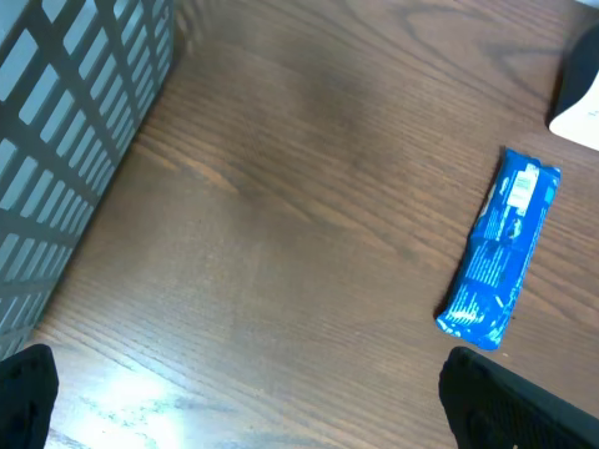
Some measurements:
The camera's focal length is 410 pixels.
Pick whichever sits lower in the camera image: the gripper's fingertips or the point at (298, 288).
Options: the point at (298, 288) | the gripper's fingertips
the gripper's fingertips
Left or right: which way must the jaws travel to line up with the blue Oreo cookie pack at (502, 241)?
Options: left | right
right
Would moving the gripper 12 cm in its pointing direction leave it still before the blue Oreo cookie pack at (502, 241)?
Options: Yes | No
Yes
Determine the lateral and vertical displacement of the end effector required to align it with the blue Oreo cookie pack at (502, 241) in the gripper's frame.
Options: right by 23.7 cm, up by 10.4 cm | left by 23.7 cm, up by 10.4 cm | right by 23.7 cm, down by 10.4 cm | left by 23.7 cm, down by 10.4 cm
right by 23.7 cm, down by 10.4 cm
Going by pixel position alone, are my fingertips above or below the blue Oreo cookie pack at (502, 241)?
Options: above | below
below
